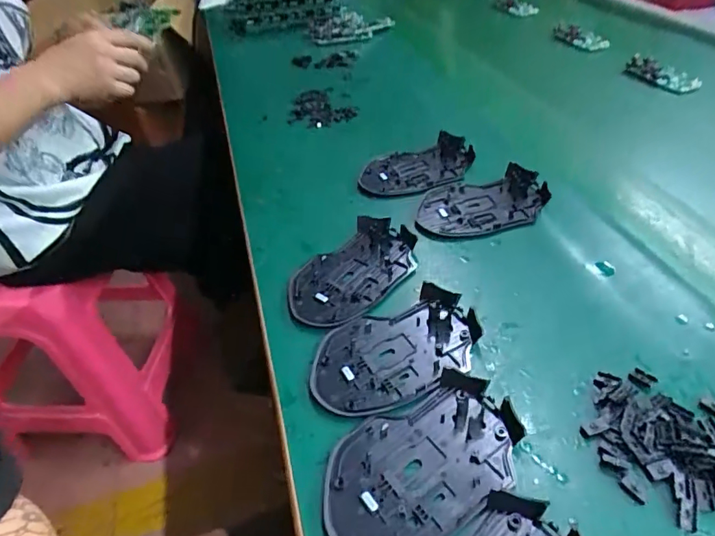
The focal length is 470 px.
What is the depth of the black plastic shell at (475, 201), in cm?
41.0
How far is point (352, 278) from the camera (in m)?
0.364
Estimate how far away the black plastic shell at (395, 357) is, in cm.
31.3
